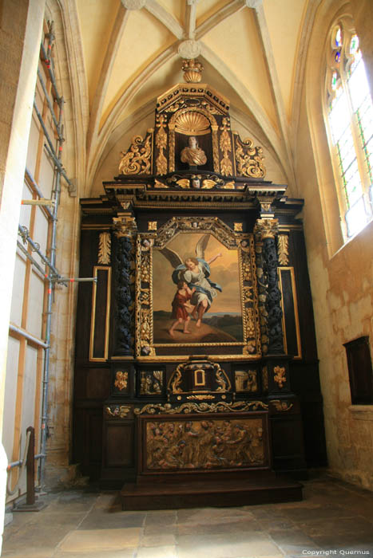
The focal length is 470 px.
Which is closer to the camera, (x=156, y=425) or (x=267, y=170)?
(x=156, y=425)

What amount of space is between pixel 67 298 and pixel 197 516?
4401mm

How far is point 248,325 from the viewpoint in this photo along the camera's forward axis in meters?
8.40

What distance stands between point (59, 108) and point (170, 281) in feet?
12.1

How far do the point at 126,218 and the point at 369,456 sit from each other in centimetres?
543

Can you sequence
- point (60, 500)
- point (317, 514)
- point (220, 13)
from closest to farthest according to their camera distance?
1. point (317, 514)
2. point (60, 500)
3. point (220, 13)

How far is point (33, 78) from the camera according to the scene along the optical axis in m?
3.64

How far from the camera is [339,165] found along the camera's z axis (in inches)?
319

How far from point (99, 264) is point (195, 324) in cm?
214

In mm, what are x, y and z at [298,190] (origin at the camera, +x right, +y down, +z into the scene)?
(2280, -1816, 9578)

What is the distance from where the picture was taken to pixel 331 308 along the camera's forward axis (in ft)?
26.2

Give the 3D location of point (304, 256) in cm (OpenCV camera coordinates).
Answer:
(229, -44, 909)

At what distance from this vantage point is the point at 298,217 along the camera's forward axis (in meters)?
9.44

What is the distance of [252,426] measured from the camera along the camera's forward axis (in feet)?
23.1

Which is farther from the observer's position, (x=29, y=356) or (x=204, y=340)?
(x=204, y=340)

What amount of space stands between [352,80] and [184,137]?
3429 millimetres

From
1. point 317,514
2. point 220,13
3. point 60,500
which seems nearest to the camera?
point 317,514

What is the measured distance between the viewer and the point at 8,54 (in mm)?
3424

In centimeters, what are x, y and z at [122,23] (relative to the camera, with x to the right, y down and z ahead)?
(-118, -472, 866)

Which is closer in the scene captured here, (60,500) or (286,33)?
(60,500)

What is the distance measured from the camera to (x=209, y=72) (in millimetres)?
9906

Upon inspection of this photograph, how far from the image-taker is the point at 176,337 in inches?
324

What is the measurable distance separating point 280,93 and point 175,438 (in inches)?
274
